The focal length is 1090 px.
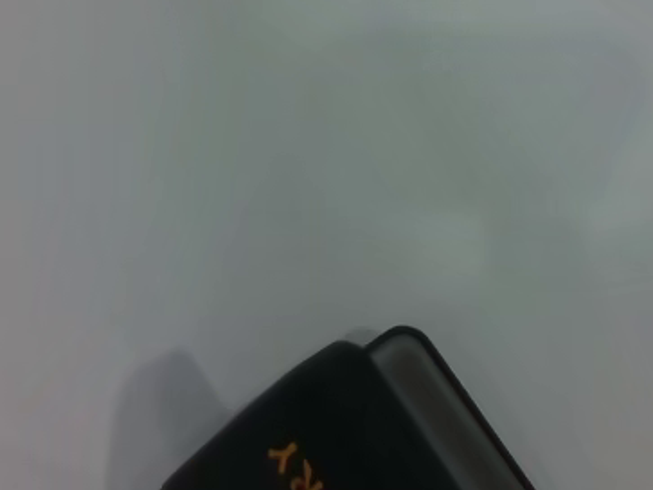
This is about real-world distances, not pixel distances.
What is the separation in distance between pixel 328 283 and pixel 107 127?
7.3cm

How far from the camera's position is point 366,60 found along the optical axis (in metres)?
0.33

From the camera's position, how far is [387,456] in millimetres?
240

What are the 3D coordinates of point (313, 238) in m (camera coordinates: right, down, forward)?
(-0.003, -0.002, 0.301)

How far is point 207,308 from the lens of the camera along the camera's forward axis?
11.29 inches

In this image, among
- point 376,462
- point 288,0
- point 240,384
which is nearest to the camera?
point 376,462

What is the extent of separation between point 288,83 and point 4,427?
12.2 centimetres

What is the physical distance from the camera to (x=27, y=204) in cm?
28.5

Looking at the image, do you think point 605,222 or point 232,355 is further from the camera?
point 605,222

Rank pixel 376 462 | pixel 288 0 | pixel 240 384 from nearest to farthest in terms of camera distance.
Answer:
1. pixel 376 462
2. pixel 240 384
3. pixel 288 0

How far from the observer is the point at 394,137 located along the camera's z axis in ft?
1.04

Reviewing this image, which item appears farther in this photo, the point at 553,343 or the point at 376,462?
the point at 553,343

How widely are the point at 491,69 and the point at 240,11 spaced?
0.260 feet

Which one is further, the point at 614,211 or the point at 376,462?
the point at 614,211

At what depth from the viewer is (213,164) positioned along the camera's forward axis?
0.988ft

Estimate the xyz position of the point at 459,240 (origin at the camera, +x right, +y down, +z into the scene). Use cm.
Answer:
(3.8, -0.1, 31.2)

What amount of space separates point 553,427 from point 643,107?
0.11m

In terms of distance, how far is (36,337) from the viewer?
0.899 feet

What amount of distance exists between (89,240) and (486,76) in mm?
131

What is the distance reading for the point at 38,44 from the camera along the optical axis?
0.987ft

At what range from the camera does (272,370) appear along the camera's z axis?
0.28 meters

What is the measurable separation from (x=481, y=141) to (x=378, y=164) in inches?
1.34

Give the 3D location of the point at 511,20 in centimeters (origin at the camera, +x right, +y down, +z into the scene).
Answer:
(5.9, -7.1, 34.3)
